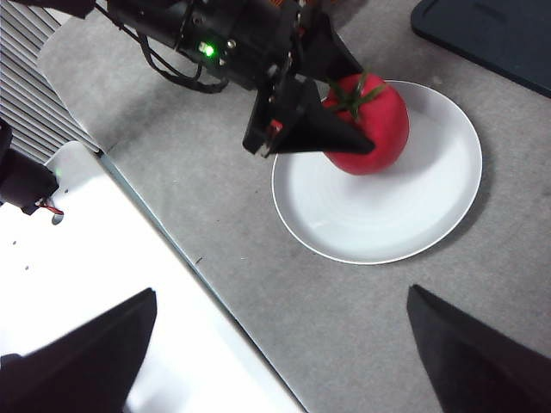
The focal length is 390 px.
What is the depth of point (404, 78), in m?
0.396
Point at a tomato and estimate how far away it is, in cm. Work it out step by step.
Position in the image: (381, 120)
Edge pixels: (364, 73), (369, 173)
Size in the image = √((369 - 364)² + (173 - 73)²) = 100 px
Physical size ≈ 8.0 cm
Depth = focal length · physical size / size in the image = 390 · 8.0 / 100 = 31.2 cm
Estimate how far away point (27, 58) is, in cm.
127.3
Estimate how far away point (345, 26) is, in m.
0.451
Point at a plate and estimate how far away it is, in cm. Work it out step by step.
Position in the image: (380, 218)
Edge pixels: (297, 239), (470, 122)
Size in the image = √((470 - 297)² + (239 - 122)²) = 209 px
Physical size ≈ 18.1 cm
Depth = focal length · physical size / size in the image = 390 · 18.1 / 209 = 33.8 cm
